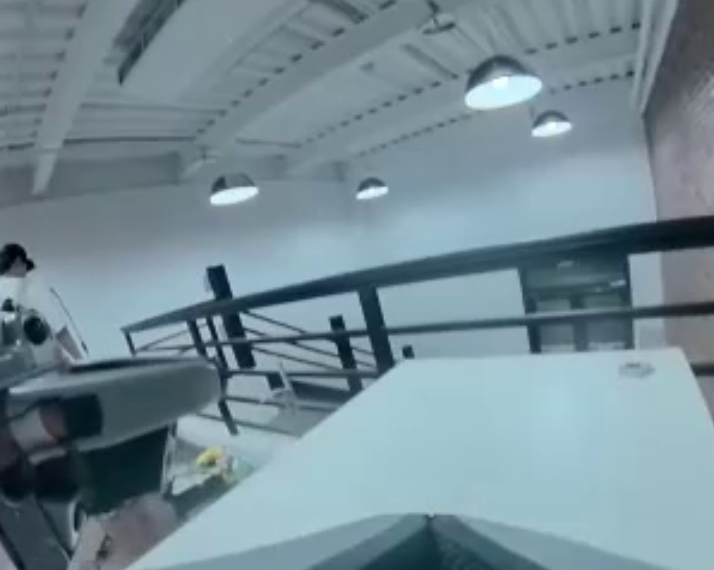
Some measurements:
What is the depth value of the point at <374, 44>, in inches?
109.6
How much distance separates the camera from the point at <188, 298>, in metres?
4.825
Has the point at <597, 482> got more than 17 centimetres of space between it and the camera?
yes
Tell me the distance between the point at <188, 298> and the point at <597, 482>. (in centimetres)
519.2
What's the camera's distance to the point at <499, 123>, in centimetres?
557.1
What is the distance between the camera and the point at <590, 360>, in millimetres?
572
